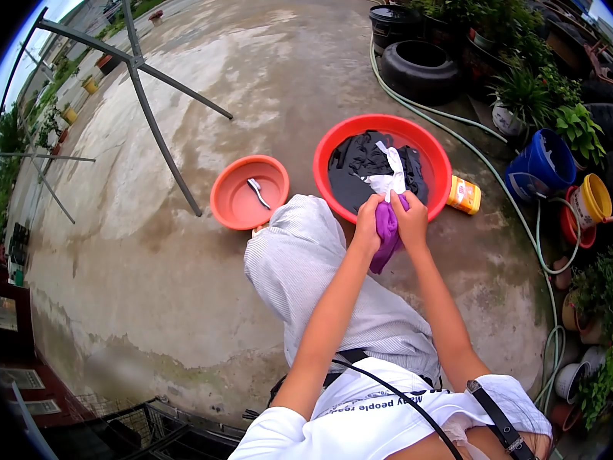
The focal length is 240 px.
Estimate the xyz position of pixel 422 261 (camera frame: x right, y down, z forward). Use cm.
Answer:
(20.0, 5.6, 37.3)

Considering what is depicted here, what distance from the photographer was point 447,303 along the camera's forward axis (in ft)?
1.09

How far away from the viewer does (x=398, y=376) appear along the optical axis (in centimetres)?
33.3

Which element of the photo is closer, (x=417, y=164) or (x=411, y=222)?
(x=411, y=222)

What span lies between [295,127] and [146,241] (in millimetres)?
1097

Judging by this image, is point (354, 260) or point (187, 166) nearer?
point (354, 260)

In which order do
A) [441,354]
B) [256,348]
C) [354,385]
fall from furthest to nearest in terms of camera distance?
[256,348]
[354,385]
[441,354]

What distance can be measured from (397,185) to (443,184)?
20.0 cm

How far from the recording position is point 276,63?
1529mm

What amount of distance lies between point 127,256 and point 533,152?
7.581 ft

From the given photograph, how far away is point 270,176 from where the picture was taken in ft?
3.55

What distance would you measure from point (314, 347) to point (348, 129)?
920 millimetres

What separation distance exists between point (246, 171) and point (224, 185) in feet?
0.42

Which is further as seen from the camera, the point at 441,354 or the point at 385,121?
the point at 385,121

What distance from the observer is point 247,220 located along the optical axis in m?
0.99

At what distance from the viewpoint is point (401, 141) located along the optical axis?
100.7cm

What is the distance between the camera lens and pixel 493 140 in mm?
993

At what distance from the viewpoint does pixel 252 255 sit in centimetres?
40.9

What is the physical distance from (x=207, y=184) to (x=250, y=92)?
29.50 inches

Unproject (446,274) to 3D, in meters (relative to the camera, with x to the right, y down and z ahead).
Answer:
(0.597, 0.194, 0.868)

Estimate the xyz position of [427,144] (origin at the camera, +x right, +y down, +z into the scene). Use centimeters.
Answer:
(53.1, -37.9, 89.7)

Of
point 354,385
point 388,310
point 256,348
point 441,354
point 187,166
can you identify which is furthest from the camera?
point 187,166

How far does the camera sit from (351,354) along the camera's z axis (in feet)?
1.30
